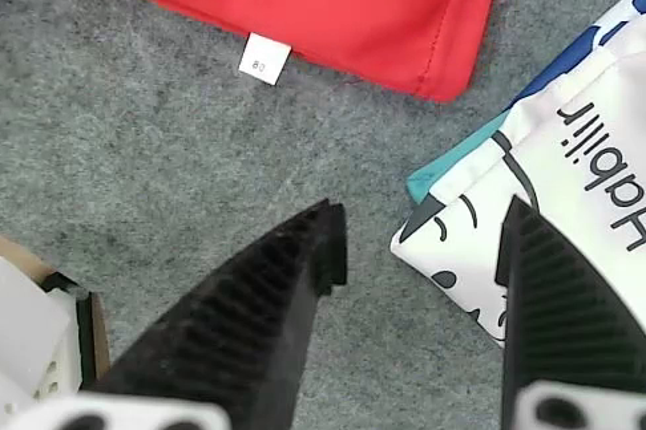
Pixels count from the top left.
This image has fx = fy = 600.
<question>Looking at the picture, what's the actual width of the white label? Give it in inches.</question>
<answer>0.6 inches</answer>
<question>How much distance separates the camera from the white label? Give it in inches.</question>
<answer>8.9 inches</answer>
